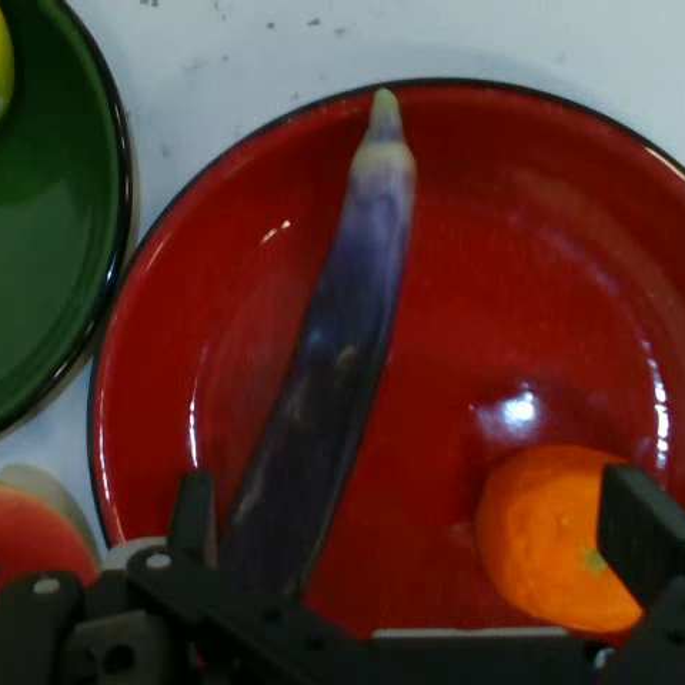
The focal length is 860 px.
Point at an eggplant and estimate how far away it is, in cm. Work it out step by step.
Location: (336, 343)
Endpoints: (303, 335), (381, 362)
Apparent span = sqrt((381 - 303)^2 + (362 - 335)^2) = 83 px
True span: about 2.9 cm
Depth = focal length * true span / apparent span = 860 * 2.9 / 83 = 30.0 cm
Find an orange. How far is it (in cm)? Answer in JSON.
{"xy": [543, 537], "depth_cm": 27.0}
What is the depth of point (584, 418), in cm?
31.9
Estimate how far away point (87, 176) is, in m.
0.359
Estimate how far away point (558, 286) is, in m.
0.324
